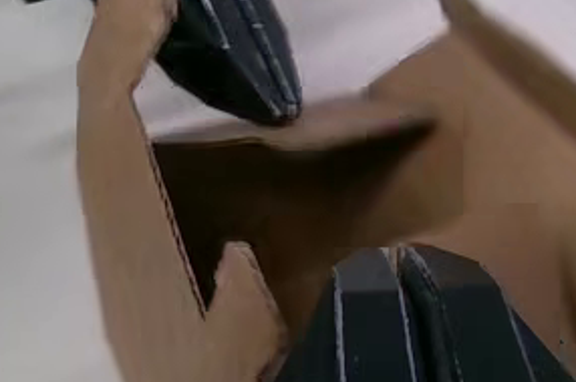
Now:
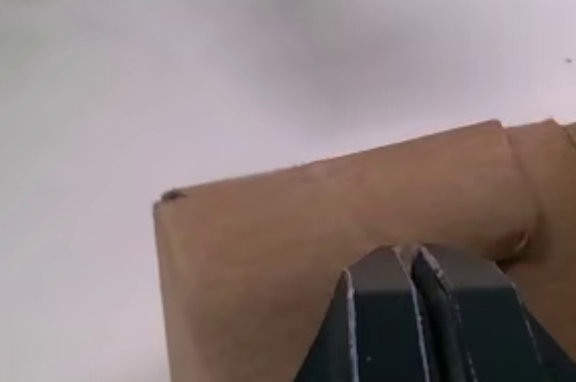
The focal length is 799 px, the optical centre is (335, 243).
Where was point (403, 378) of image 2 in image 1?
on the gripper
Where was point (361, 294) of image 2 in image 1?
on the gripper
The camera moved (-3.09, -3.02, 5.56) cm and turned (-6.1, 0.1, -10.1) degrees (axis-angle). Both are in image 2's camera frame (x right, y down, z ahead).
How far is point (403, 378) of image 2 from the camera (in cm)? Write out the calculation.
In image 1: it moves with the camera, so can't triangulate
Depth ≈ 6.8 cm
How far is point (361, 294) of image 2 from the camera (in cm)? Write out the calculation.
In image 1: it moves with the camera, so can't triangulate
Depth ≈ 8.1 cm
